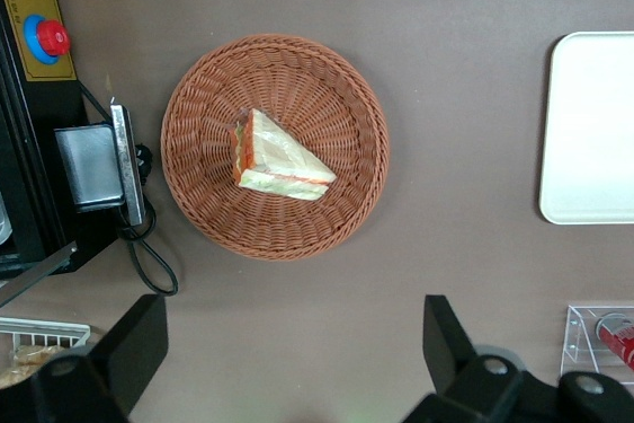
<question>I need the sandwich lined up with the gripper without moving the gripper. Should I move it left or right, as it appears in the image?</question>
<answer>Right.</answer>
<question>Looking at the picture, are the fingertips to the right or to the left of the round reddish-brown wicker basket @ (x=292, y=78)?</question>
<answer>Right.</answer>
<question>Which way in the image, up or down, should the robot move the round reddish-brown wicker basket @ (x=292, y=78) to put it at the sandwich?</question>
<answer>Down.</answer>
